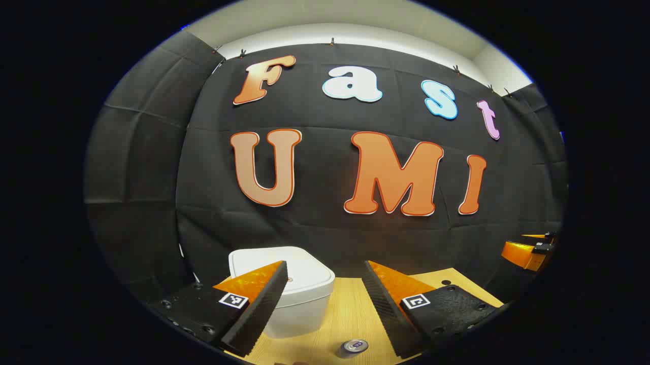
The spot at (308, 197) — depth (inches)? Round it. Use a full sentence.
The z-distance from the camera to the spot at (308, 197) is 23 inches.
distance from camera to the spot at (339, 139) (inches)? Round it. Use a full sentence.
From the viewpoint of this photo, the spot at (339, 139) is 22 inches away.
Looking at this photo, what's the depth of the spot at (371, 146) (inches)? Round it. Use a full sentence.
From the lens, the spot at (371, 146) is about 21 inches away.
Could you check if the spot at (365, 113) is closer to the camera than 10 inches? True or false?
false
